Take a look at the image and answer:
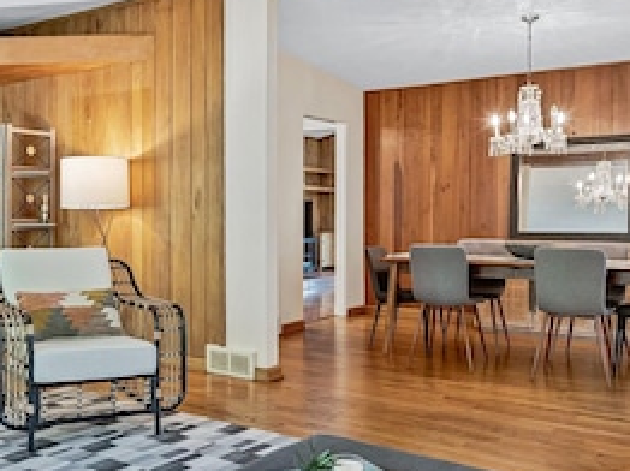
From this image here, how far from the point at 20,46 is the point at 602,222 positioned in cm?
533

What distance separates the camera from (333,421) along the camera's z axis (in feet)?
12.6

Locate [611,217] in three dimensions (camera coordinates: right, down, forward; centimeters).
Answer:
(260, -16, 730)

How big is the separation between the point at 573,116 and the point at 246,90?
3912 mm

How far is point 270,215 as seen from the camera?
15.3 ft

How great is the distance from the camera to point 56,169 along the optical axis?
5649mm

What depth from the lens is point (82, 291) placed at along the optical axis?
3650mm

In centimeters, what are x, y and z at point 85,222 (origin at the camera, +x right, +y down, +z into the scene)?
(-180, -10, 557)

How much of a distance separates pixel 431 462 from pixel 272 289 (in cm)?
267

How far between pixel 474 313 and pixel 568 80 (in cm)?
259

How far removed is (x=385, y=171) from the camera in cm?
830

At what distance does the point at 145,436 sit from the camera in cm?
335

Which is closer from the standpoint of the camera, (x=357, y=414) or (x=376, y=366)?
(x=357, y=414)

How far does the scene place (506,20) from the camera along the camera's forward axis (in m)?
5.73

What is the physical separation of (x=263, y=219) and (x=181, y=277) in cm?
84

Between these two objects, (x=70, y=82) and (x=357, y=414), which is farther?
(x=70, y=82)

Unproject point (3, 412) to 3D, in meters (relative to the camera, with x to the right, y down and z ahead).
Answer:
(-1.44, 0.81, 3.22)

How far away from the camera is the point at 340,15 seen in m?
5.56

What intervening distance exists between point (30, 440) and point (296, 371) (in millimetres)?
2291

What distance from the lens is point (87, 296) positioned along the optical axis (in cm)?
361
